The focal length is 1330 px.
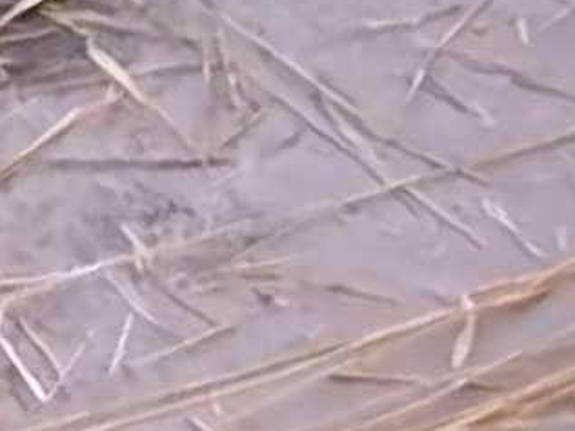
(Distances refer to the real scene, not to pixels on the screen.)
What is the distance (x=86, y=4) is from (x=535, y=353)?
2.534ft

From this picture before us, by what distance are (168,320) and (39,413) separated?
0.604 feet

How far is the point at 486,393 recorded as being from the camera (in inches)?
53.28

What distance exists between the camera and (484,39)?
1804mm

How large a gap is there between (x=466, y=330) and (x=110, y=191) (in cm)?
44.3

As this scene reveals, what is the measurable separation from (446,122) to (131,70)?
1.328 feet

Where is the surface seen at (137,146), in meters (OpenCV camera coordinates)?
(-0.181, -0.084, 1.603)

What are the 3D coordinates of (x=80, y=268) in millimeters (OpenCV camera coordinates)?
(-227, 57, 1451)

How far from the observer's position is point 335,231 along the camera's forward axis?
5.026 ft

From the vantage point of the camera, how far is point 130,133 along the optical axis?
5.263 ft

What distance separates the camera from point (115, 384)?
4.354 feet

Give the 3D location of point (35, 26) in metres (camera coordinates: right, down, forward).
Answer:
(-0.331, -0.250, 1.740)

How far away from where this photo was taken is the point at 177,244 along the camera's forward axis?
1478 millimetres

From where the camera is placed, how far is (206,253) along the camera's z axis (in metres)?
1.481

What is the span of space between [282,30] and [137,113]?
0.240 metres

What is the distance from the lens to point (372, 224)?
1.546 m

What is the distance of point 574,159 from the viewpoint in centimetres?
166.0
